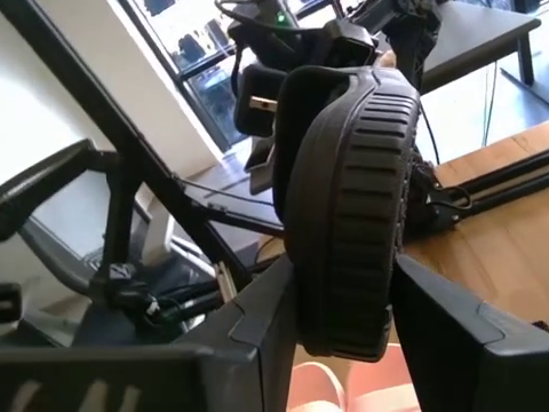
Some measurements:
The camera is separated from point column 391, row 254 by 0.087 meters.
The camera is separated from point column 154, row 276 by 1.224 meters.
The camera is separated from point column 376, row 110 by 0.097 meters.
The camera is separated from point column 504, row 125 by 2.226 meters.
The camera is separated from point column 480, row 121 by 2.338 meters.
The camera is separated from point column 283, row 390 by 0.078 meters.
